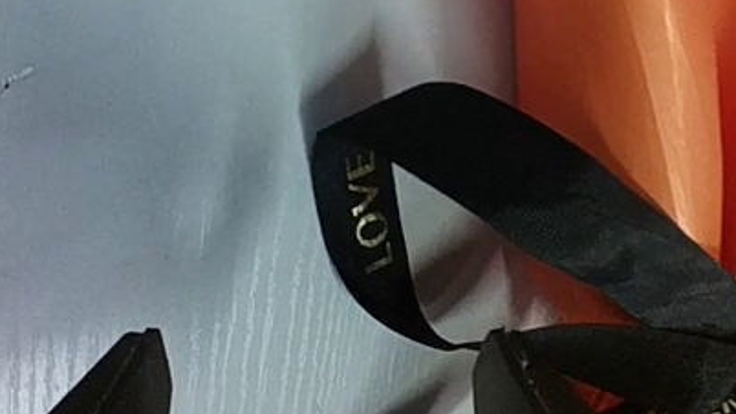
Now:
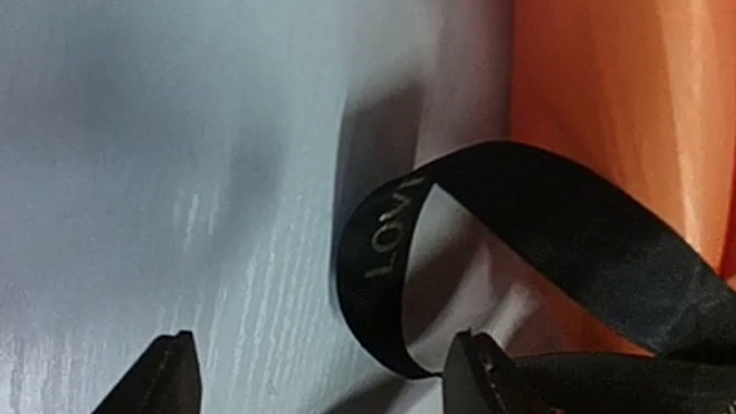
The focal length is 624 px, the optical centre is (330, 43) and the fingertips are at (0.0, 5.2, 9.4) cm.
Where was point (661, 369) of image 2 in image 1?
[672, 344]
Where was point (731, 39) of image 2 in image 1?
[709, 67]
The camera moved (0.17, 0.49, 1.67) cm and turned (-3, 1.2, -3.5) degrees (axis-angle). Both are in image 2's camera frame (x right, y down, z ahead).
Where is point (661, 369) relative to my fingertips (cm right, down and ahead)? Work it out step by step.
Same point in image 1: (672, 344)
Lens distortion: too large to triangulate
Depth by eye ≈ 12.5 cm
Right of the camera ≈ 8.2 cm
Down from the camera ≈ 8.0 cm
Offset = (right, down, depth) - fingertips = (8.2, 8.0, 12.5) - (0.0, 5.2, 9.4) = (8.2, 2.8, 3.1) cm
Between the fingers? no
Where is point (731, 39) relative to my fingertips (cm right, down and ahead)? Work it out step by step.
Same point in image 1: (709, 67)
Lens distortion: too large to triangulate
Depth by eye ≈ 11.0 cm
Right of the camera ≈ 8.2 cm
Down from the camera ≈ -0.1 cm
Offset = (right, down, depth) - fingertips = (8.2, -0.1, 11.0) - (0.0, 5.2, 9.4) = (8.2, -5.3, 1.6) cm
Between the fingers? no
